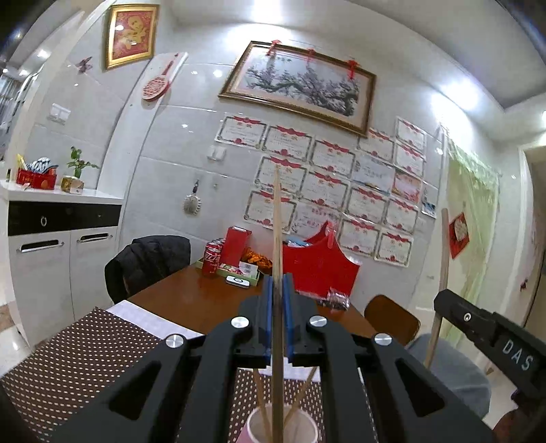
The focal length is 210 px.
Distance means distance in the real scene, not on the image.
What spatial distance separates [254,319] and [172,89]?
5.294 ft

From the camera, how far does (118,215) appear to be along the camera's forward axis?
3.660 ft

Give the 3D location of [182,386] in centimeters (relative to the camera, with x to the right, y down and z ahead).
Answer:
(-3.1, 5.3, 5.0)

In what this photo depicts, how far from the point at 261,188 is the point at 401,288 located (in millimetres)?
1116

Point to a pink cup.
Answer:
(301, 430)

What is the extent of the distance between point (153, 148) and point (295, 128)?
921 millimetres

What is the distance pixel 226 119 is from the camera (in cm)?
113.2

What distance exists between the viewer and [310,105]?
1116 mm

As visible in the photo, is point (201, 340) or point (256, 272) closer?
point (201, 340)

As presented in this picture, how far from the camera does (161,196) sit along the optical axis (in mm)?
1156

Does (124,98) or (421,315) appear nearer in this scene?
(124,98)

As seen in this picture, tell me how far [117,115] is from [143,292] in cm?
139.7

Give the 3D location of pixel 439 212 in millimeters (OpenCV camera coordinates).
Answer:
(1183, -116, 1169)

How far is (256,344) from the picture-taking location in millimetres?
69

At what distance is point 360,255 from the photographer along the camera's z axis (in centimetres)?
117.4

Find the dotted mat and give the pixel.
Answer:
(85, 354)

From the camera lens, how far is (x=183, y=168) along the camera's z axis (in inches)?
45.20

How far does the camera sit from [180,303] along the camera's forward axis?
1.743 feet

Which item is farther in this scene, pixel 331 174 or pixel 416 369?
pixel 331 174
